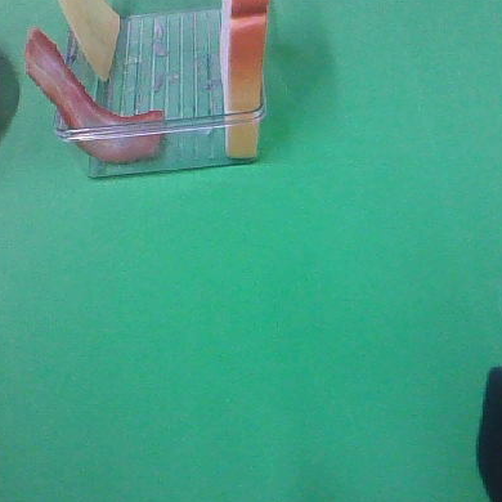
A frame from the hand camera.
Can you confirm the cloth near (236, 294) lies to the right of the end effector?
yes
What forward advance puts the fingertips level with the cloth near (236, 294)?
~0.242 metres
